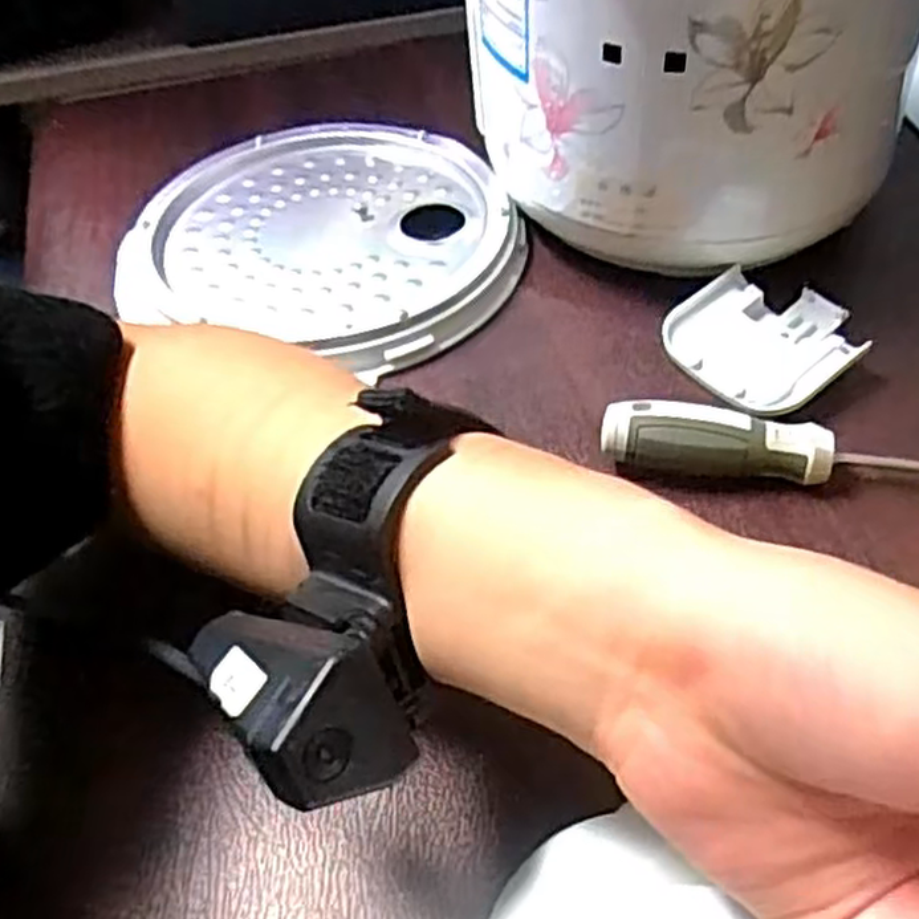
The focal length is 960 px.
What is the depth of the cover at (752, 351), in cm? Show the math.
Edges: (703, 389), (819, 293)
Actual span ≈ 6.6 cm
Apparent span = √((819 − 703)² + (389 − 293)²) = 151 px
Depth = focal length × actual span / apparent span = 960 × 6.6 / 151 = 42.0 cm
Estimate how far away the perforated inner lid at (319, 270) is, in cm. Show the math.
Edges: (145, 205), (512, 296)
Actual span ≈ 19.0 cm
Apparent span = √((512 − 145)² + (296 − 205)²) = 378 px
Depth = focal length × actual span / apparent span = 960 × 19.0 / 378 = 48.3 cm
